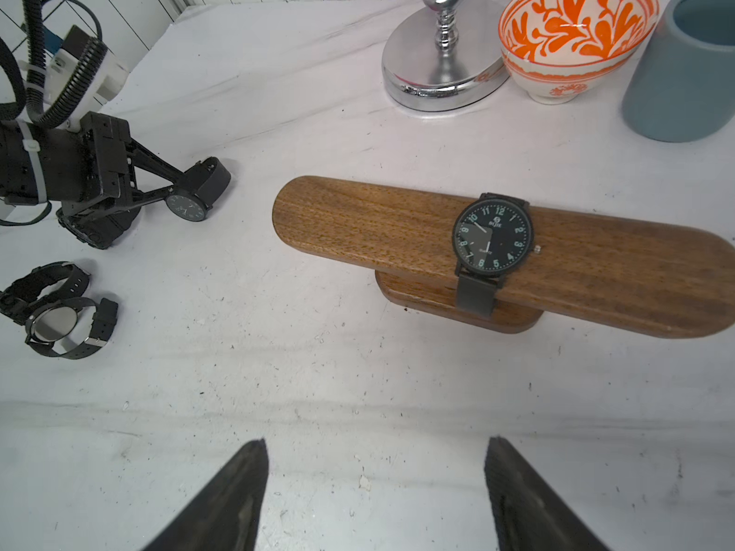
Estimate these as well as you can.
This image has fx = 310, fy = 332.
Question: Checking alignment with the black watch at pixel (x=492, y=237): does the arm go left or right?
Answer: right

Question: Which way, up or down in the wrist camera picture, should the jaws move so they point straight at the black watch at pixel (x=492, y=237)?
Answer: up

Question: How far forward is the black watch at pixel (x=492, y=237), measured from the fingertips along where the gripper points? Round it.
Answer: 0.10 meters

Question: How far is the brown wooden stand at pixel (x=617, y=272) from me, looking through this camera? Round it.
Answer: 0.15 meters

Question: How far should you strafe to line up with the brown wooden stand at pixel (x=617, y=272)? Round it.
Answer: 0.12 meters right

